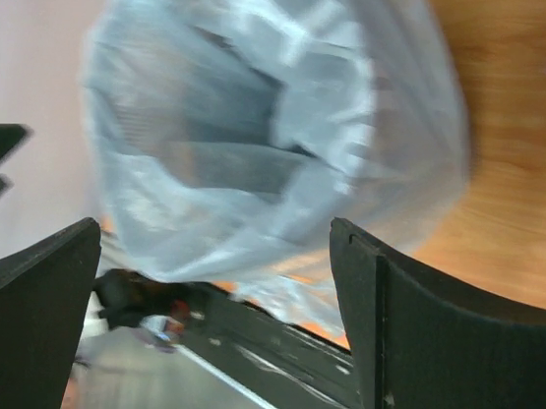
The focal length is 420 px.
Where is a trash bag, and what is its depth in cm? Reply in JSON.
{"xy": [303, 80], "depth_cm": 24.8}
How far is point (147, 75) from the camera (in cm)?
37.9
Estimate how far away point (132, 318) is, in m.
0.648
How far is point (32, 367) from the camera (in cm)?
9.8
